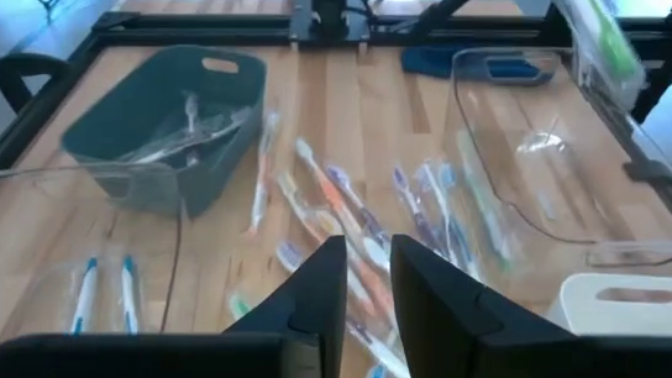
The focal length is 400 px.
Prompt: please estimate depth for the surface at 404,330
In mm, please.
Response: Roughly 91 millimetres from the viewpoint.

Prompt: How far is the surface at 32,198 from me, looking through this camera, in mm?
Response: About 417 millimetres.

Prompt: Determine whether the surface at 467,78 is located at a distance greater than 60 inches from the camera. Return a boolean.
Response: false

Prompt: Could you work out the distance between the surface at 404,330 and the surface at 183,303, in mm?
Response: Around 296 millimetres.

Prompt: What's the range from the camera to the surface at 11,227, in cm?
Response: Looks like 39.1 centimetres.

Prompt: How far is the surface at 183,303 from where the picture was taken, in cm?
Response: Around 34.0 centimetres.

